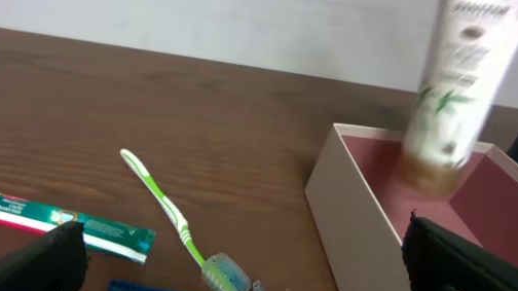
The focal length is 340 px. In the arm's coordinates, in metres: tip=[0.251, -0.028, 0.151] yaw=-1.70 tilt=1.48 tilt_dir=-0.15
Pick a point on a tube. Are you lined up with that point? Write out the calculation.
Tube: at (4, 210)
Where the gripper would land if it went straight down: below the image
Offset right in the image: about -0.146 m
Offset up in the image: about 0.113 m
Image right, in the arm's axes = (cos(yaw), sin(yaw)) = (cos(-1.70), sin(-1.70)) = (-0.129, -0.992)
Image up, in the arm's axes = (-sin(yaw), cos(yaw)) = (0.992, -0.129)
Move = offset right * image right + offset up * image up = -0.146 * (-0.129, -0.992) + 0.113 * (0.992, -0.129) = (0.131, 0.130) m
New position = tip + move = (0.251, -0.028) + (0.131, 0.130) = (0.382, 0.102) m
Length of the move = sqrt(0.131^2 + 0.130^2) = 0.185 m
Lined up (within 0.02 m)? 0.185 >= 0.02, so no
